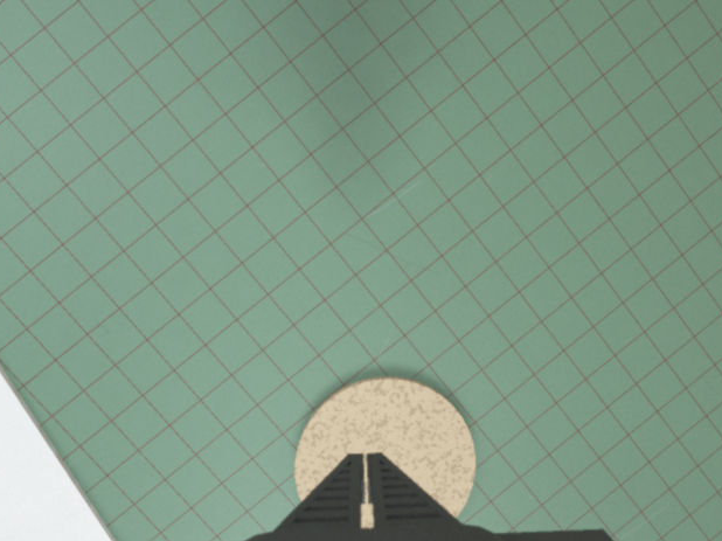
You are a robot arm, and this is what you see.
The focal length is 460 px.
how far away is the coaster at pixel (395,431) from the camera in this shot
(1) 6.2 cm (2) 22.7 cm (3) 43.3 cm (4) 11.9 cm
2
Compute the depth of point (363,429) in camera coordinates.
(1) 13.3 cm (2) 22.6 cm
2
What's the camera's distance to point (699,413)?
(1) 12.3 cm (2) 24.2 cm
2
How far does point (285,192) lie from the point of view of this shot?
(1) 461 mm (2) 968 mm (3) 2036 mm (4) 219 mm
4
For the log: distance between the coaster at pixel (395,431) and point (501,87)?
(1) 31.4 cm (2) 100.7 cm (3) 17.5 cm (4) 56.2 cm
3
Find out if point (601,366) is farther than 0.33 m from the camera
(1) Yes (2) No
2
